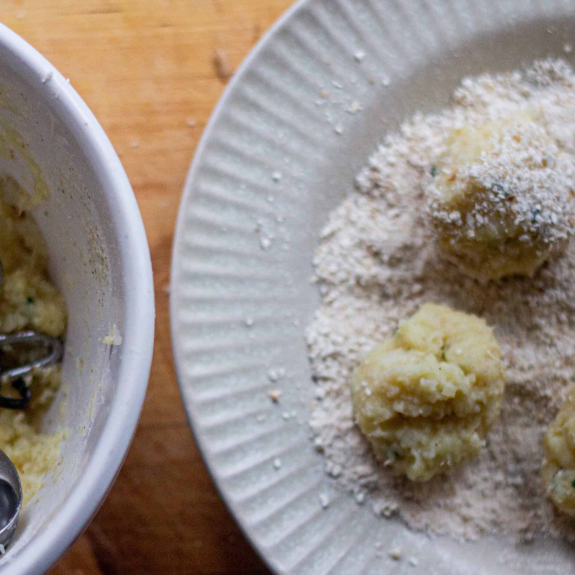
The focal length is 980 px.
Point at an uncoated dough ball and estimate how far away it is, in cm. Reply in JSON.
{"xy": [430, 391], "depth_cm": 30.4}
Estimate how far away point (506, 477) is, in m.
0.324
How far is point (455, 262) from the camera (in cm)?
32.3
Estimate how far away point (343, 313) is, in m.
0.327
